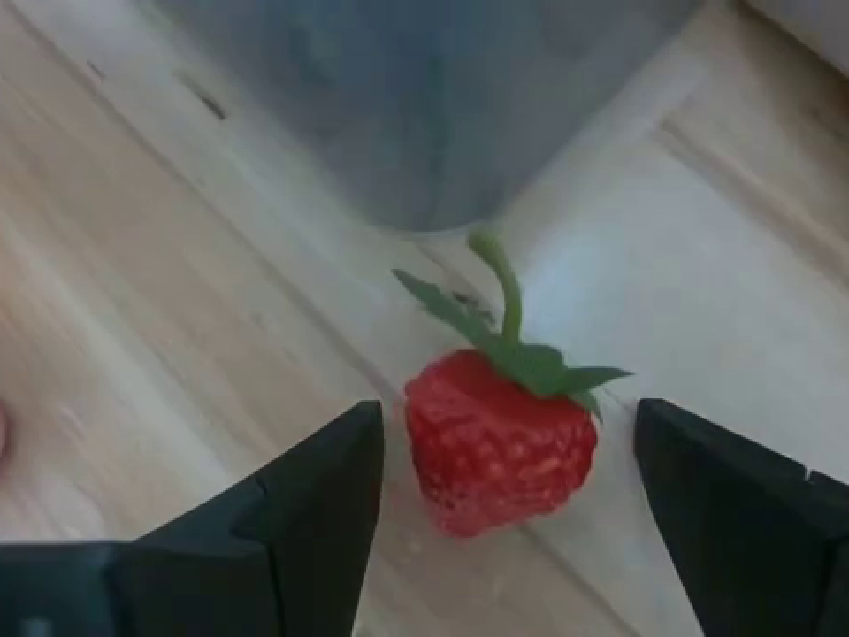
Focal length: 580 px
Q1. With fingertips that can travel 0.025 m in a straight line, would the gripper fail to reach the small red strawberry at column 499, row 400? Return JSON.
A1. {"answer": false}

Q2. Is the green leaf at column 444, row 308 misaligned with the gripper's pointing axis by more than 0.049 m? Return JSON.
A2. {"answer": false}

